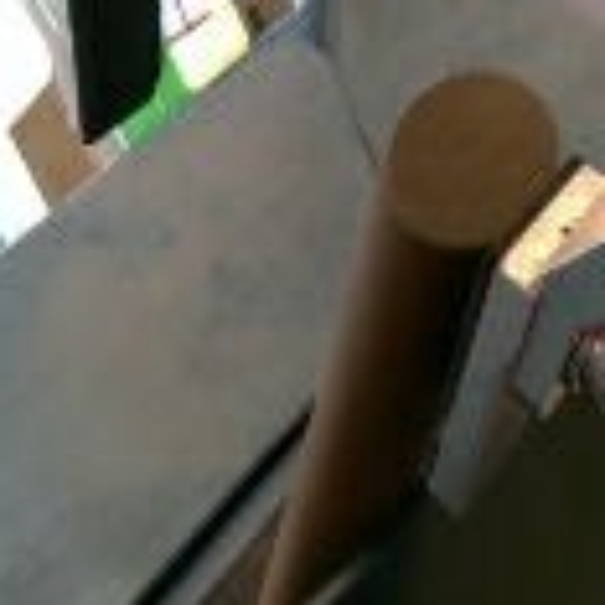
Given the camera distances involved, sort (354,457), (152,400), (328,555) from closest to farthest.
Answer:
(354,457) < (328,555) < (152,400)

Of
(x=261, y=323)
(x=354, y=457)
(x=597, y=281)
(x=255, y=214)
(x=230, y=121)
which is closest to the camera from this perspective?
(x=597, y=281)

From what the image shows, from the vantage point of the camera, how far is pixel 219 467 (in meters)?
0.406

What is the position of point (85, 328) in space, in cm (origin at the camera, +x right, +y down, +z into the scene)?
(-12.4, 1.1, 45.4)

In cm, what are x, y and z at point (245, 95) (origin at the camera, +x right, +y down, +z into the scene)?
(-4.1, -10.9, 58.7)

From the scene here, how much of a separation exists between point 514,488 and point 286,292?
0.305 meters

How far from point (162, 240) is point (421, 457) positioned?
0.364 meters

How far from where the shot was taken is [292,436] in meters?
0.428

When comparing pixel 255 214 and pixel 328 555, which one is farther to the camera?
pixel 255 214

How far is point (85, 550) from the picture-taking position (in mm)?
373

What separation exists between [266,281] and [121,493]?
0.139 m

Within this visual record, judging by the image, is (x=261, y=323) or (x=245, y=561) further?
(x=261, y=323)

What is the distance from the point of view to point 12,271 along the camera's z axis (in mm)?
474

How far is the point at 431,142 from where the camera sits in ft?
0.417

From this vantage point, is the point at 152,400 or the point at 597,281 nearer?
the point at 597,281

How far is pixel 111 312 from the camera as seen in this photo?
461 millimetres

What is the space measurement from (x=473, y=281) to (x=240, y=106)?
0.472 m

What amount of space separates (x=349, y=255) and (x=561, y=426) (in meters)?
0.311

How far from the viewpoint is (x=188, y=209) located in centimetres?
51.5

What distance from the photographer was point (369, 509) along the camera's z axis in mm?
159

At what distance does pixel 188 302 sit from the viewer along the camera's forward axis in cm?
47.0

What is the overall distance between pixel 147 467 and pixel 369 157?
0.238 m

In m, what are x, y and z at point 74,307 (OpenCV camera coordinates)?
(-0.132, 0.002, 0.462)
